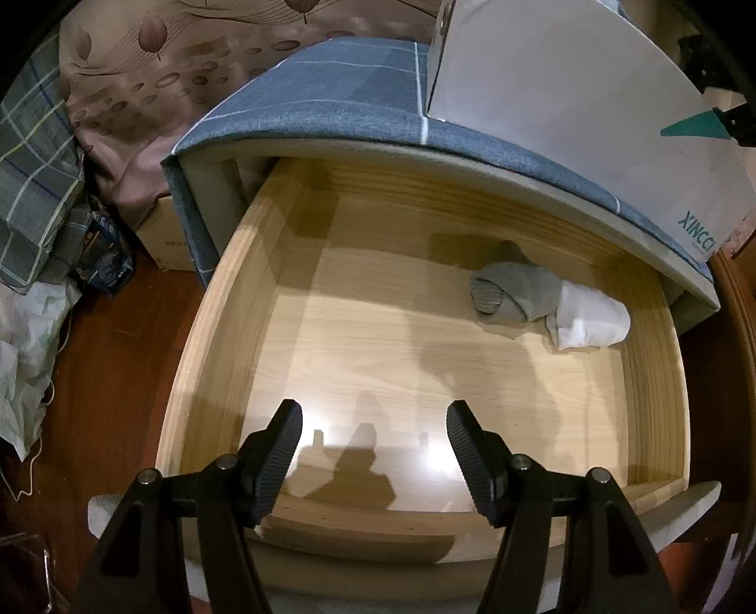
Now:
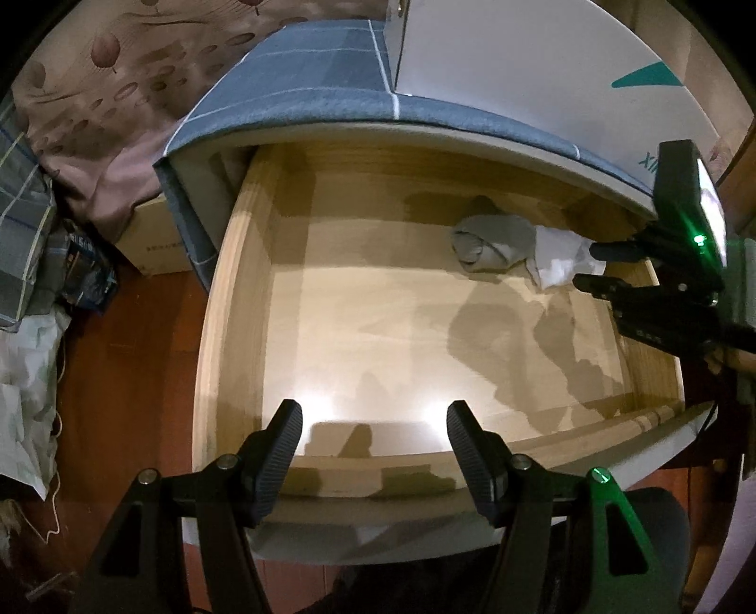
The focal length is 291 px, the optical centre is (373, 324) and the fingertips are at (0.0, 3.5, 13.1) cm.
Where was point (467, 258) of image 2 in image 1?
[484, 307]
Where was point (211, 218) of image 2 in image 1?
[218, 227]
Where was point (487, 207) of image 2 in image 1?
[513, 255]
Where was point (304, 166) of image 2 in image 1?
[327, 185]
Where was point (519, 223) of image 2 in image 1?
[545, 276]
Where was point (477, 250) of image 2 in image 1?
[496, 300]
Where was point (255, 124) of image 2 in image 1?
[266, 132]
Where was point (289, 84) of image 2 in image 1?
[315, 95]
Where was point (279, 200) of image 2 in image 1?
[296, 219]
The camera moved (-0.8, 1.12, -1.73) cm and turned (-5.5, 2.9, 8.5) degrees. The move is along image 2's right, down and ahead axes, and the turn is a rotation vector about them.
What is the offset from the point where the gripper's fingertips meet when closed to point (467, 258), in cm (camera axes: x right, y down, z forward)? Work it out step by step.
In image 1: (484, 307)
Lens distortion: small
Corrected for the turn = (484, 307) rotated by (5.5, -2.9, -8.5) degrees = (463, 264)
Shift in y = 264 − 258 = 6 px, too small to triangulate
Depth by eye ≈ 24.1 cm
Right of the camera ≈ 8.2 cm
Down from the camera ≈ -5.8 cm
From the fingertips = (right, down, depth) − fingertips = (8.2, -5.8, 24.1) − (0.0, 3.5, 13.1) = (8.2, -9.3, 11.0) cm
Between the fingers? no
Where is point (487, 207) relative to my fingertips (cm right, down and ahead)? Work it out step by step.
In image 1: (513, 255)
Lens distortion: too large to triangulate
Depth by eye ≈ 26.3 cm
Right of the camera ≈ 11.6 cm
Down from the camera ≈ -11.9 cm
From the fingertips = (right, down, depth) − fingertips = (11.6, -11.9, 26.3) − (0.0, 3.5, 13.1) = (11.6, -15.4, 13.2) cm
Between the fingers? no
